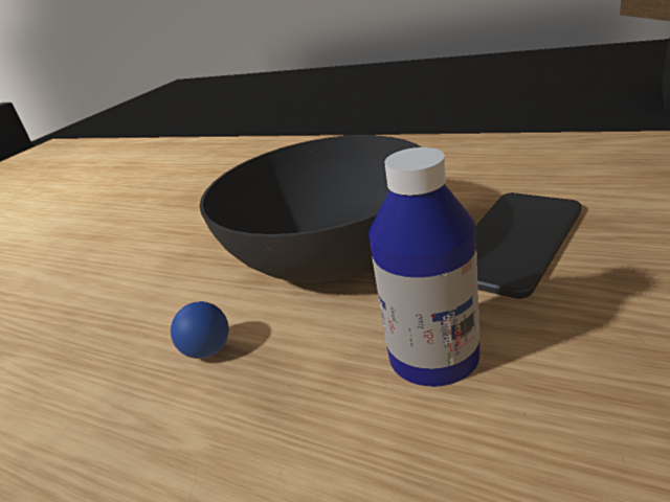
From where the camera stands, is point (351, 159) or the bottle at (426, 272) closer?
the bottle at (426, 272)

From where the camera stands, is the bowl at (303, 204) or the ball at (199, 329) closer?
the ball

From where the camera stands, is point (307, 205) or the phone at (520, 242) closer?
the phone at (520, 242)

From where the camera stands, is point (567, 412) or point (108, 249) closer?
point (567, 412)

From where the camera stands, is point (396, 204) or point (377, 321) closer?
point (396, 204)

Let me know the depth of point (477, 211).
47.3cm

